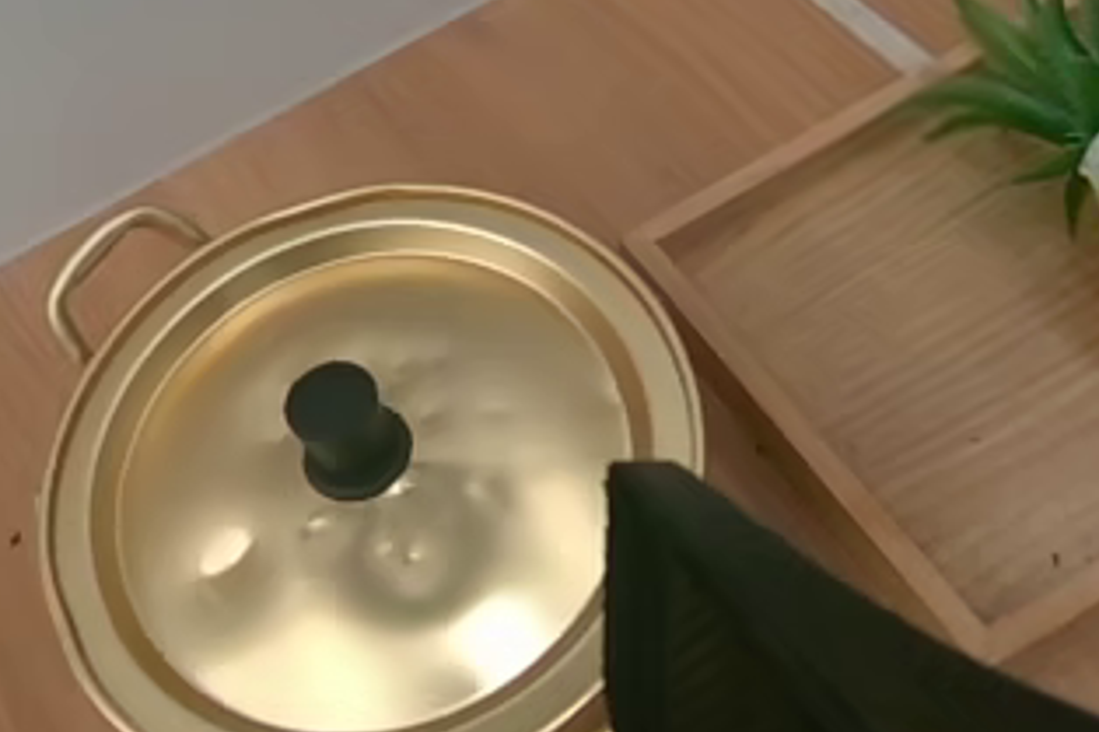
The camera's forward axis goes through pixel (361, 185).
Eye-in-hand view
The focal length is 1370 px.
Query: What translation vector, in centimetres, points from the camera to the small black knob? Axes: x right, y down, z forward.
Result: -0.1, 6.0, 31.8
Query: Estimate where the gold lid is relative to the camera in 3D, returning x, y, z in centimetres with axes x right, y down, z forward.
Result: -0.9, 8.1, 32.9
